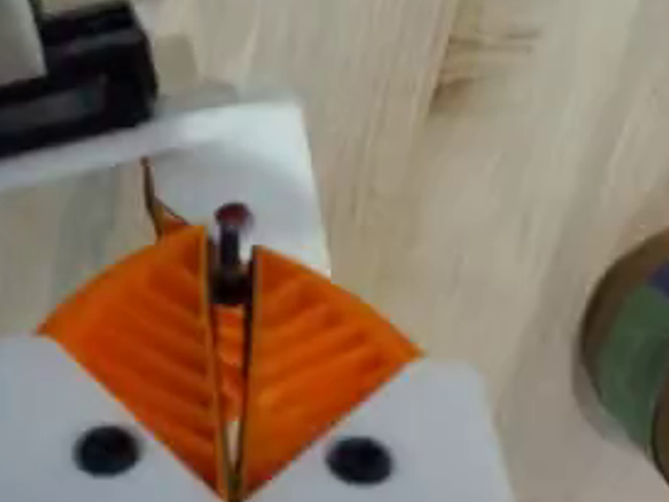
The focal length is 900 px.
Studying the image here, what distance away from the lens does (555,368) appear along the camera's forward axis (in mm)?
514

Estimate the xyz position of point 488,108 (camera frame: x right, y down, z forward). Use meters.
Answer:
(0.073, -0.069, 0.447)

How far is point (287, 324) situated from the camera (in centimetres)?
14.8

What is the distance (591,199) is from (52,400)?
1.313ft

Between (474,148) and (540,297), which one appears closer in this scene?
(474,148)

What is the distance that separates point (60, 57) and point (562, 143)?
32.5cm

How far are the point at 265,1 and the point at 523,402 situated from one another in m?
0.26

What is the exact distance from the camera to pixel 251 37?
1.300 feet

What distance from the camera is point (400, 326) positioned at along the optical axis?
474 mm

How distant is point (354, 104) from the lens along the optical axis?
0.42 m

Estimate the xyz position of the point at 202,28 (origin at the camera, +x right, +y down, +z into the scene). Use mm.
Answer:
(-58, -98, 387)

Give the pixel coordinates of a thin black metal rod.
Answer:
(234, 253)

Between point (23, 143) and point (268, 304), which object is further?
point (23, 143)

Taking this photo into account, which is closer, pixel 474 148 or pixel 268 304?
pixel 268 304

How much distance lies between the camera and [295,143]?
0.727ft

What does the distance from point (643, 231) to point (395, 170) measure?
14.8 cm

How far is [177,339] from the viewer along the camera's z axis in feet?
0.47

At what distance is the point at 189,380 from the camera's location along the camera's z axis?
0.440 feet
